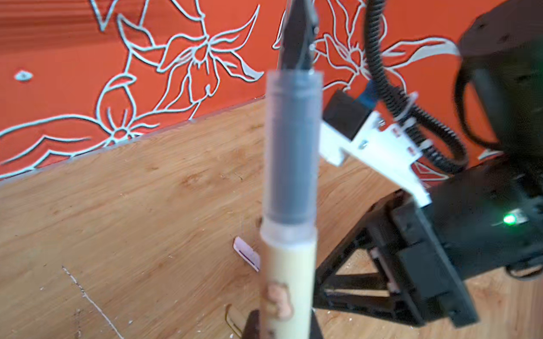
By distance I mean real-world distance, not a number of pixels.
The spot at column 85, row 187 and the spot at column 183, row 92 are 27.4 centimeters apart.
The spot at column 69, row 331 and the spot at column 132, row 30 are 42.8 centimeters apart.
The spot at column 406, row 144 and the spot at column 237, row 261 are 28.6 centimeters apart.
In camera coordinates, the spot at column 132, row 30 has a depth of 50.0 centimeters.
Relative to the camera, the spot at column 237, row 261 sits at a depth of 40.2 centimeters.
